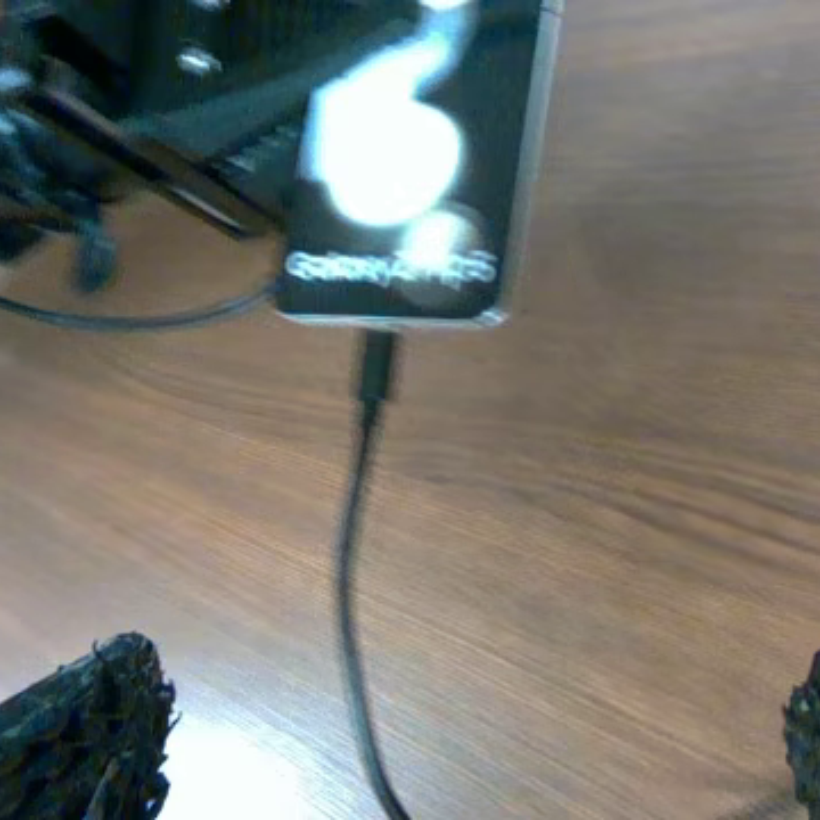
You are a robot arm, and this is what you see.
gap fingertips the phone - 14.6 cm.
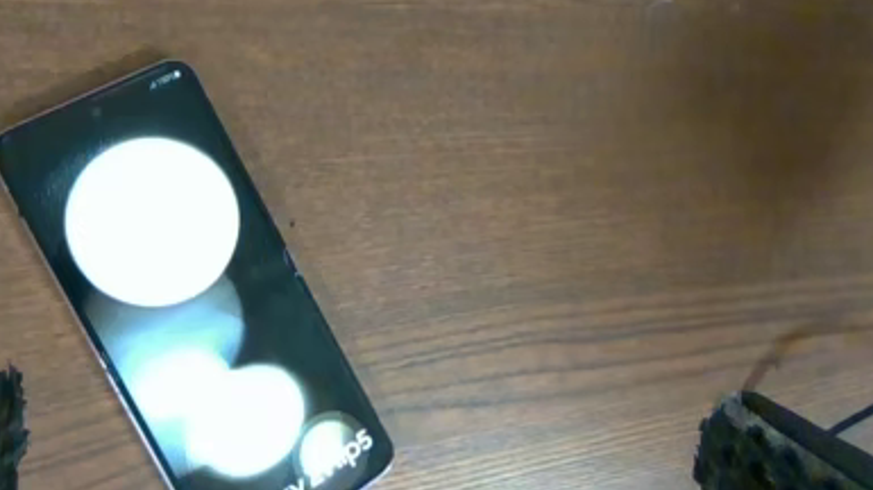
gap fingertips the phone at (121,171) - 17.5 cm.
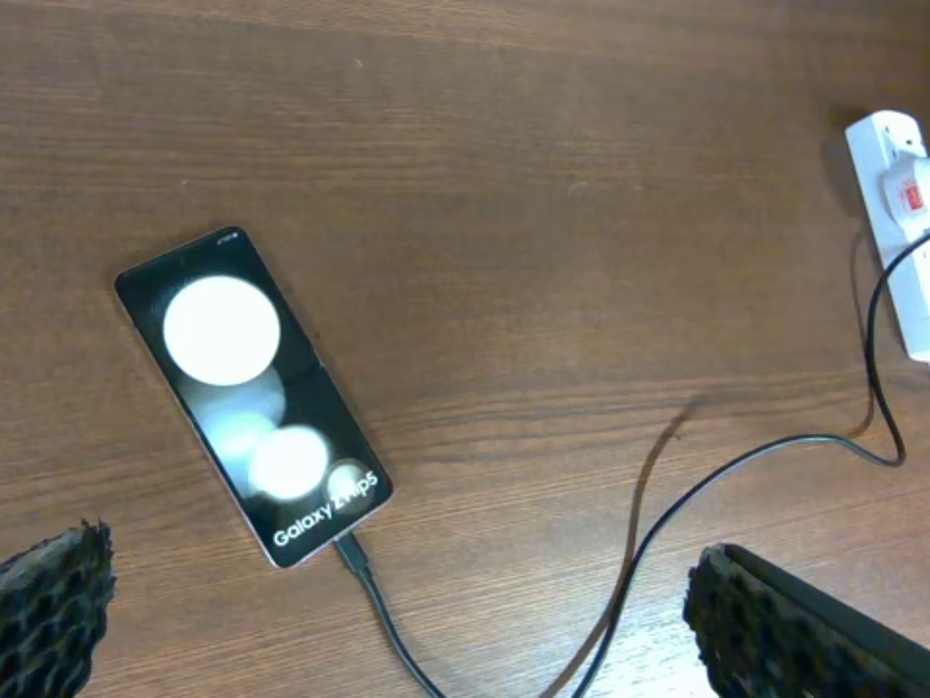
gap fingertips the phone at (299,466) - 22.7 cm.
